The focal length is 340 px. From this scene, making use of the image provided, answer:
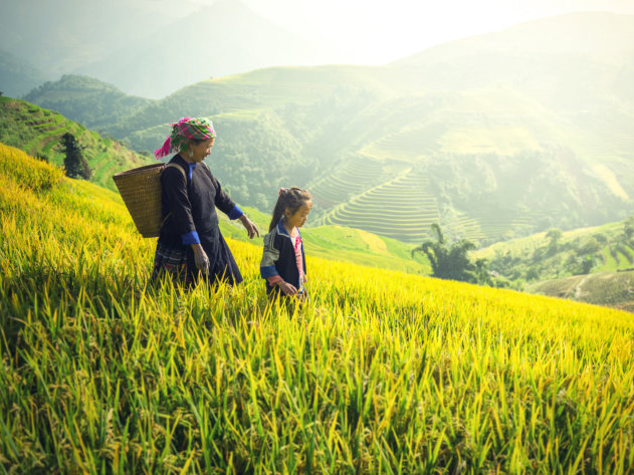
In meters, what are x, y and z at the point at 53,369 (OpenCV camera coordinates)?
(-1.20, 0.61, 1.70)

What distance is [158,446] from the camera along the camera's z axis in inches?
60.0

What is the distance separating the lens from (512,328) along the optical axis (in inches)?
139

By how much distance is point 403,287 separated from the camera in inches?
207

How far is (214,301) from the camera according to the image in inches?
102

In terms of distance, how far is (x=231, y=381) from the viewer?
1713mm

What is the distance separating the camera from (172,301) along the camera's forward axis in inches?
94.5

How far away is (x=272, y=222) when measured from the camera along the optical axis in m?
3.22

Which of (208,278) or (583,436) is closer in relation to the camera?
(583,436)

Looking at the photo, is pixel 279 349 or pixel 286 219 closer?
pixel 279 349

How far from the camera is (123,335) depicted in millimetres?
1951

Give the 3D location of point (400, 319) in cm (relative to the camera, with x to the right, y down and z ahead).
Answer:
(86, 83, 336)

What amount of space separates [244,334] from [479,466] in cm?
145

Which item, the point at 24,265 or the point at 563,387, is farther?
the point at 24,265

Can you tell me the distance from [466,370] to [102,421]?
1.85 metres

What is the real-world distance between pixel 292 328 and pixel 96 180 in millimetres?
56835

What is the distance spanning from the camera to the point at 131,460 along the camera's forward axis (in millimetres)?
1418

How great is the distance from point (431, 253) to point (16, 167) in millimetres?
76829

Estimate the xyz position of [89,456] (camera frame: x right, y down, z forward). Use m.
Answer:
(-0.78, 0.77, 1.27)

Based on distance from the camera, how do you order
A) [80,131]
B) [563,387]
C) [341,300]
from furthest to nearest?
[80,131] > [341,300] > [563,387]

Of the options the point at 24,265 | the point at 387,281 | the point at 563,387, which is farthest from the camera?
the point at 387,281

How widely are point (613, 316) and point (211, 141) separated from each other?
375 inches

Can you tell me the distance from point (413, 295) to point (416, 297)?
145 millimetres
